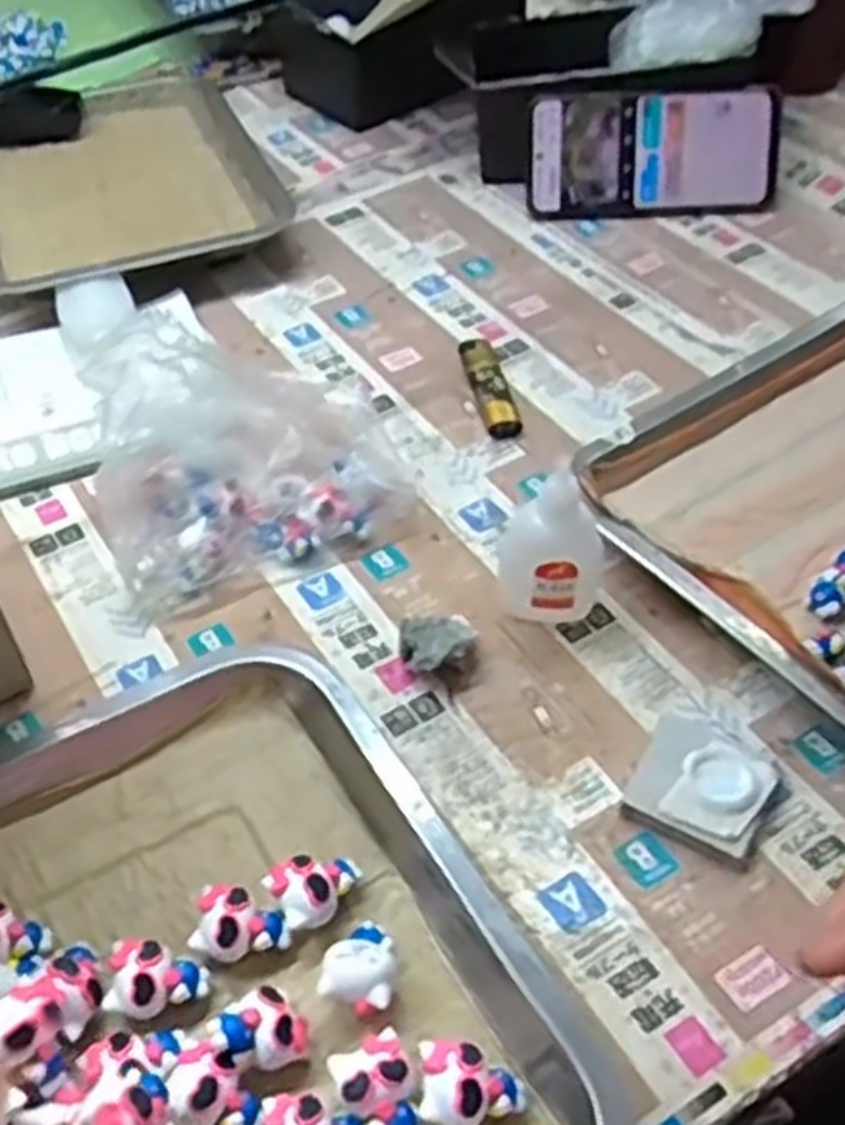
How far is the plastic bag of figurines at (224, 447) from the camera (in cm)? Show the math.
Edges: (107, 542), (388, 440)
True span ≈ 14.9 cm
Span in the image = sqrt((388 - 107)^2 + (542 - 440)^2) = 299 px
Focal length ≈ 1060 px
Depth = focal length * true span / span in the image = 1060 * 14.9 / 299 = 52.8 cm
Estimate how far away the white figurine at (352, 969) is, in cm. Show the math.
Edges: (363, 922), (363, 1019)
True span ≈ 3.5 cm
Span in the image = 1019 - 922 = 97 px
Depth = focal length * true span / span in the image = 1060 * 3.5 / 97 = 38.2 cm
